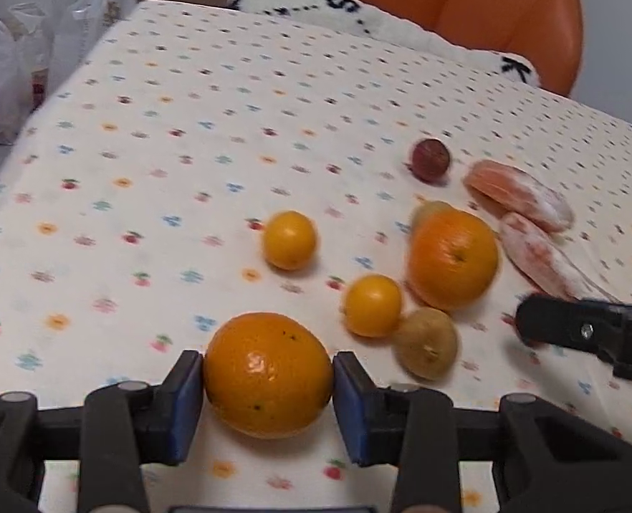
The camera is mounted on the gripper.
What's the spatial distance between point (77, 170) and the tablecloth at (148, 103) (cm)? Leave out the unit.
8.0
Check the photo: how much farther is the tablecloth at (148, 103) than point (77, 170) (cm)? Leave out the unit.
6.0
Can you tell if point (423, 6) is more than 50 cm away from the camera? (Y/N)
Y
Farther one, point (374, 435) or point (576, 37)?
point (576, 37)
